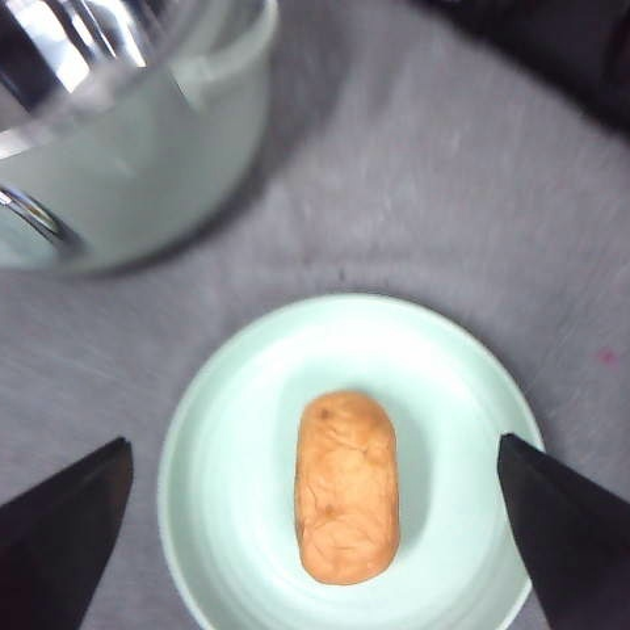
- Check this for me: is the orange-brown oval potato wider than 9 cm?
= no
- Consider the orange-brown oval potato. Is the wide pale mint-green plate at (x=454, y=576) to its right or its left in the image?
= right
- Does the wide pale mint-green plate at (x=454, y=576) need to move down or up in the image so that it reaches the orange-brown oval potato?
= up
